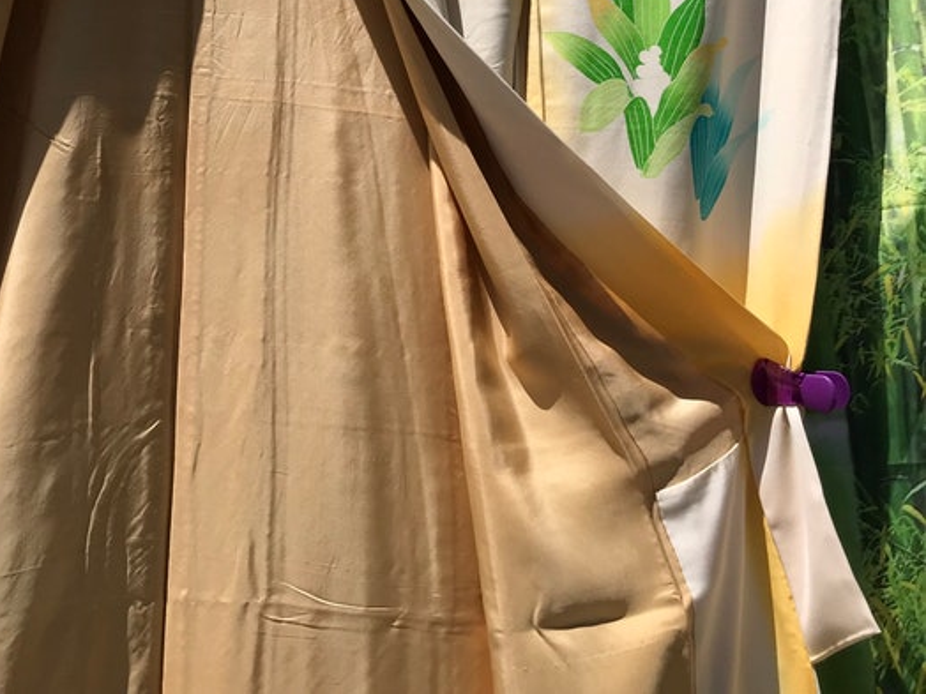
Measured from the camera, the purple clip at (799,387) is 1.8 m away.
Measured from the camera, the spot at pixel (619,46) is 1.9 m away.
Measured from the camera, the spot at pixel (174,534) is 1.8 m away.
Measured from the camera, the spot at pixel (582,422) is 1.8 m away.
Measured from the camera, the spot at pixel (136,69) is 1.9 m away.
In the real scene, the spot at pixel (582,422) and the purple clip at (799,387) are separated by 0.2 m, point to point.
The segment joining the spot at pixel (174,534) and the spot at pixel (136,69) has a length of 0.4 m.
